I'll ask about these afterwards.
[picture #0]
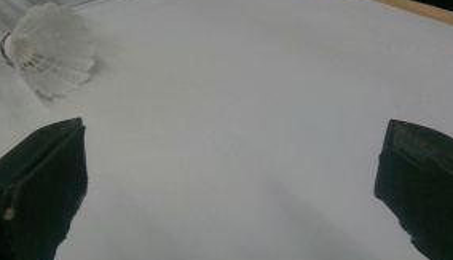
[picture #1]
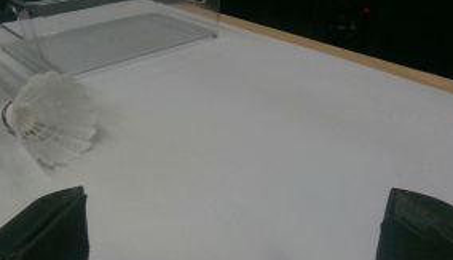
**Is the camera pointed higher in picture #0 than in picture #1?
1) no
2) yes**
1

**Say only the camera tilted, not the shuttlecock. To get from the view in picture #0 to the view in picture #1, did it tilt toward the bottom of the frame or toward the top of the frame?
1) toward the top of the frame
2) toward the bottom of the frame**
1

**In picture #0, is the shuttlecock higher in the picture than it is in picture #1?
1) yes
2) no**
1

